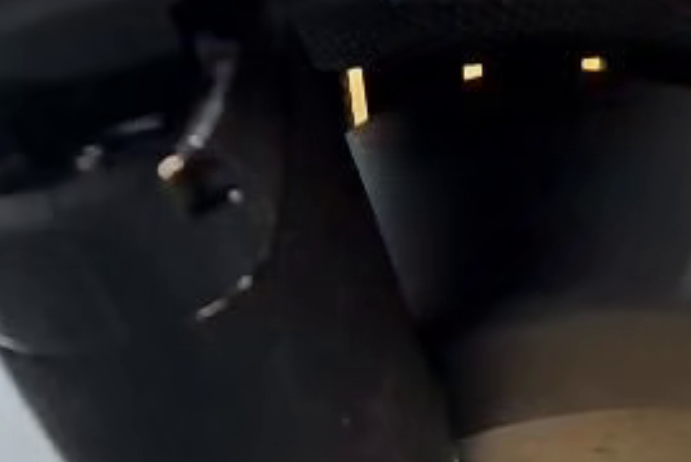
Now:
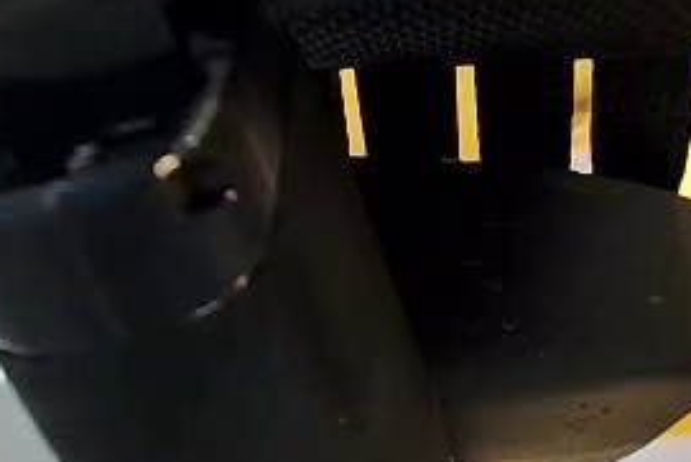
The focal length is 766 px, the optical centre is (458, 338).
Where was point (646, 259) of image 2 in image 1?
moved
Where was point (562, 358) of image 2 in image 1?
moved
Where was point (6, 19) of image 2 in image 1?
on the gripper
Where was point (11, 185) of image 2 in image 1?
on the gripper
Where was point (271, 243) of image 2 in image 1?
on the gripper
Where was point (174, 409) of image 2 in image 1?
on the gripper
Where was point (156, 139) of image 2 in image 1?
on the gripper
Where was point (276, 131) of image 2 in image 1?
on the gripper
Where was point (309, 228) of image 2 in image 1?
on the gripper
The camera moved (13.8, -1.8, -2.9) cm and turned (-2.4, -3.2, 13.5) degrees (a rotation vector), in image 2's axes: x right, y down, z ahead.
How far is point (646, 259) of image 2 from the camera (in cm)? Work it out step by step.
Match in image 1: it moved, so can't triangulate
Estimated depth ≈ 10.1 cm
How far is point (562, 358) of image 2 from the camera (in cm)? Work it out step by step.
Match in image 1: it moved, so can't triangulate
Estimated depth ≈ 9.2 cm
